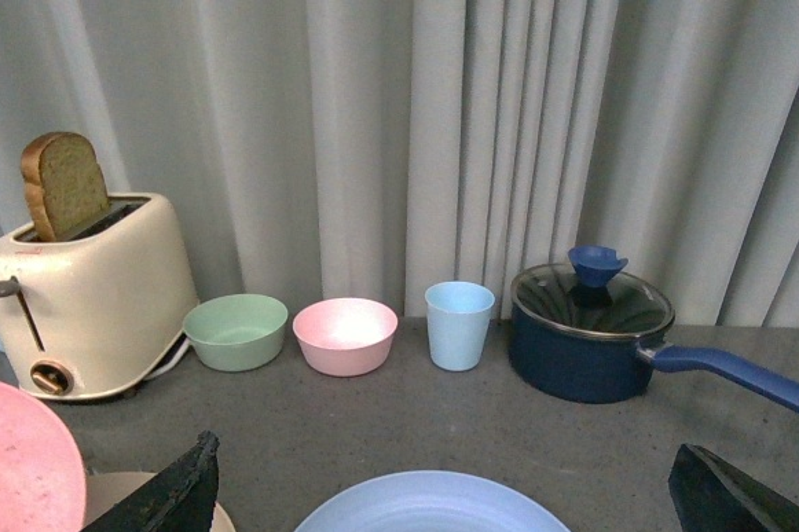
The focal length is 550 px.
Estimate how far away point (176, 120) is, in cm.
63.4
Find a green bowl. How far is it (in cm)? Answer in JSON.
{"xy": [252, 315], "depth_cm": 67.7}
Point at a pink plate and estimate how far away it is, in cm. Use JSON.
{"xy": [19, 474], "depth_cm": 31.5}
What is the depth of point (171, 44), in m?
0.589
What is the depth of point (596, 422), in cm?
53.9
